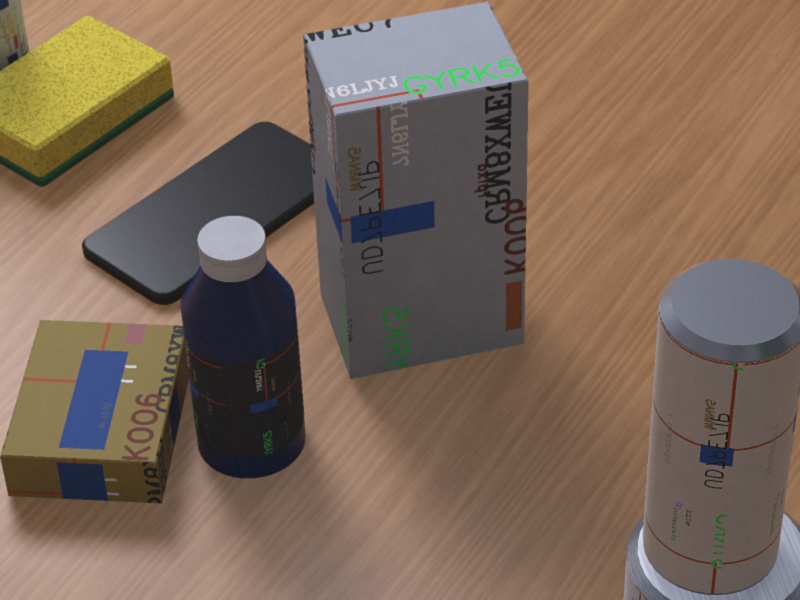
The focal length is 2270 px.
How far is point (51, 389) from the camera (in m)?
1.087
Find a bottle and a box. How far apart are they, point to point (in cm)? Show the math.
Bottle: at (243, 354), depth ≈ 102.4 cm
Box: at (419, 186), depth ≈ 105.4 cm
Difference across the image ≈ 11.1 cm
Depth difference = 105.4 − 102.4 = 3.0 cm
Distance = √(difference across the image² + depth difference²) = √(11.1² + 3.0²) = 11.5 cm
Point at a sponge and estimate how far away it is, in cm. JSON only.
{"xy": [76, 97], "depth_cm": 125.3}
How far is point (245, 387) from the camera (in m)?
1.038
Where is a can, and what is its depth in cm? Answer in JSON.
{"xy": [721, 425], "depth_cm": 81.1}
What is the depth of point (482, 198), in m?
1.069
